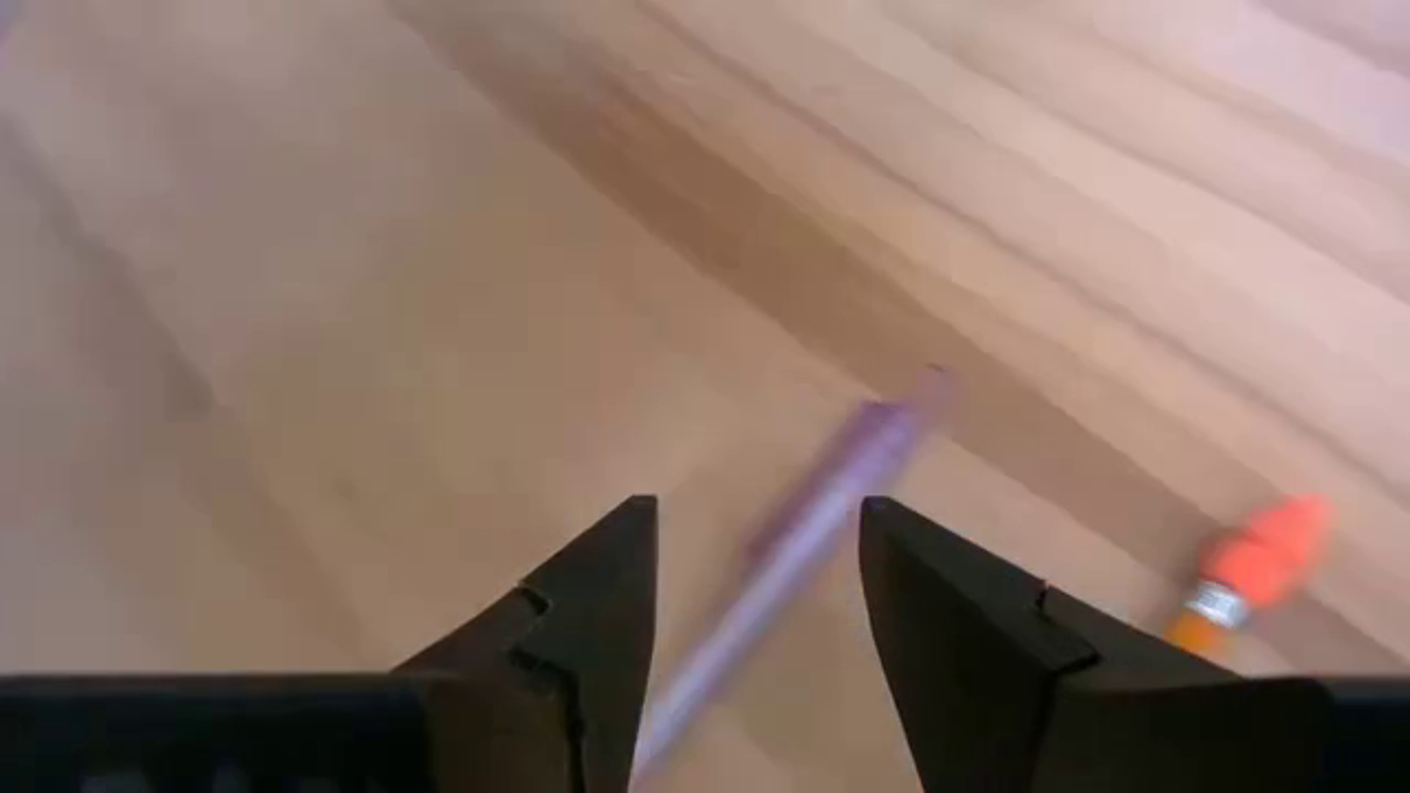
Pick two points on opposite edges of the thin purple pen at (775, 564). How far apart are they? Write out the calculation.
Real size ≈ 1.3 cm
Edges: (755, 548), (803, 586)
Apparent size = sqrt((803 - 755)^2 + (586 - 548)^2) = 61 px
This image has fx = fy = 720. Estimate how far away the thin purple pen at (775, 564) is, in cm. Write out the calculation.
Depth = focal length * real size / apparent size = 720 * 1.3 / 61 = 15.3 cm
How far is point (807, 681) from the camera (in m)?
0.142
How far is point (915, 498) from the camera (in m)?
0.151
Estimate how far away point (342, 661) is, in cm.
15.8
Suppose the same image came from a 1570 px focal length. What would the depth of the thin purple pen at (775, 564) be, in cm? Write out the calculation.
Depth = focal length * real size / apparent size = 1570 * 1.3 / 61 = 33.5 cm
